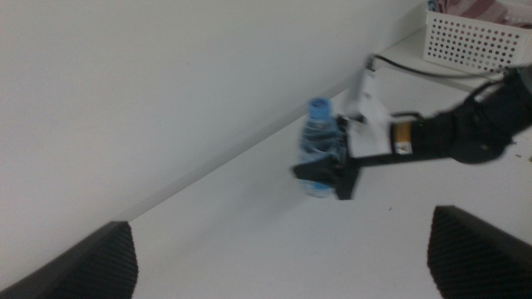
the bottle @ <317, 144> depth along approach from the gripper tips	36 centimetres
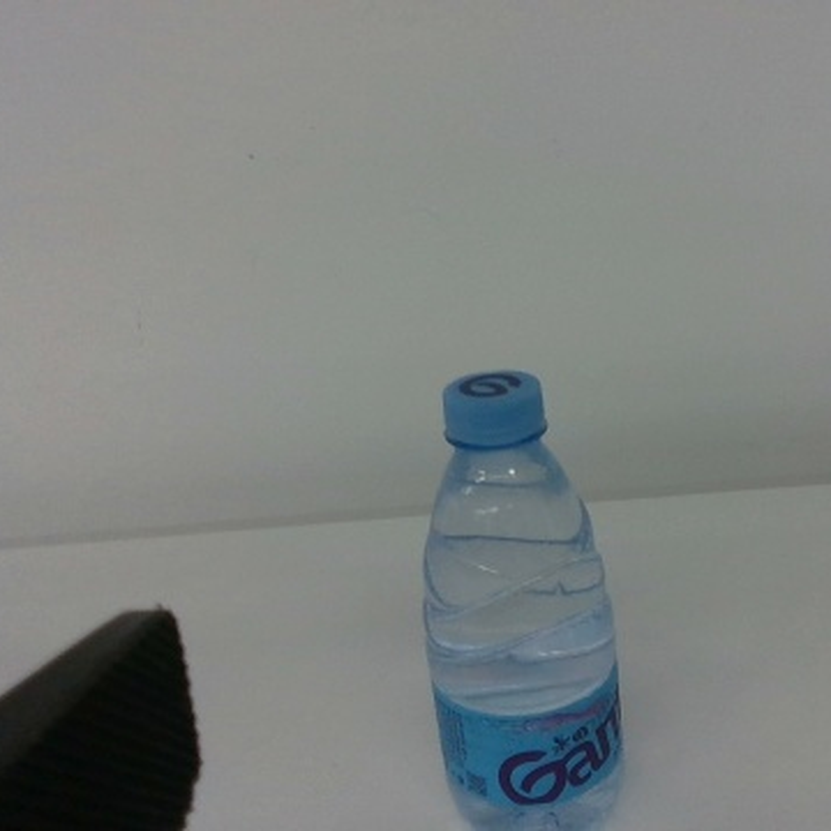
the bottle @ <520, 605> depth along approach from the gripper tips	18 centimetres
